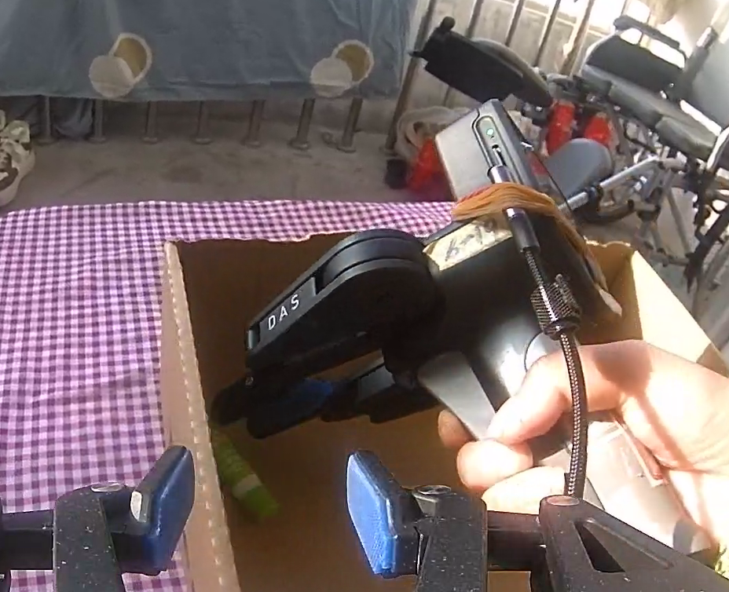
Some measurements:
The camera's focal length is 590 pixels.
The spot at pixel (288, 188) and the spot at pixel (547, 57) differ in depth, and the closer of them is the spot at pixel (288, 188).
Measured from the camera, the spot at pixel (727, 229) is 47 inches away.
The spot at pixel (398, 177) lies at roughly 61 inches from the camera.
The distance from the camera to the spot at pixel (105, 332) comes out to 13 inches.
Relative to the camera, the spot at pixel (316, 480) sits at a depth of 12 inches.
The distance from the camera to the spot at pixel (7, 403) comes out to 11 inches.
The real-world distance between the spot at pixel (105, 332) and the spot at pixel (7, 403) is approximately 3 inches.
